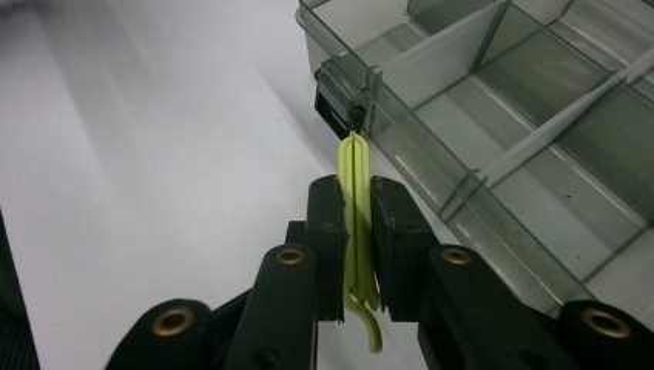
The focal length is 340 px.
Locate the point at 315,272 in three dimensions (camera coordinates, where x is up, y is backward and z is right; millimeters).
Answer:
(-17, -64, -2)

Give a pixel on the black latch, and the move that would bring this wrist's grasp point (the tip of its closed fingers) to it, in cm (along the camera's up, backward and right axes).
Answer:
(337,108), offset (3.6, -1.7, -0.5)

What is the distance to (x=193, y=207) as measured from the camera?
141 mm

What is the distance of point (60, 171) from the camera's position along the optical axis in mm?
152

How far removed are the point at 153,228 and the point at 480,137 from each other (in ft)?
0.47

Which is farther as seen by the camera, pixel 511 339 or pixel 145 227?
pixel 145 227

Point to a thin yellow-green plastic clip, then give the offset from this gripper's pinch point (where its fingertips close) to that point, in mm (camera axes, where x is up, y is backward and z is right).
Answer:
(352, 159), offset (13, 19, -2)

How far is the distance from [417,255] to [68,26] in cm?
23.1

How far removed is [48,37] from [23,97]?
4.2 centimetres

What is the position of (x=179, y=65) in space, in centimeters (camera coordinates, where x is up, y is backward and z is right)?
(6.2, -17.4, -7.7)

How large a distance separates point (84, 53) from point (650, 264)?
0.28 metres

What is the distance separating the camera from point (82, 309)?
0.13 metres

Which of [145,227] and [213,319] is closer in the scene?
[213,319]

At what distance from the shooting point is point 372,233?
3.45 inches

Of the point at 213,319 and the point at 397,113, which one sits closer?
the point at 213,319

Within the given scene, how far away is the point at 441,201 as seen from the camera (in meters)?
0.12

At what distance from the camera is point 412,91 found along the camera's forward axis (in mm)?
138

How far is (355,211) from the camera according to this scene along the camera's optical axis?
0.09 m

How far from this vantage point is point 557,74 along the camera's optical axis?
12.4 centimetres
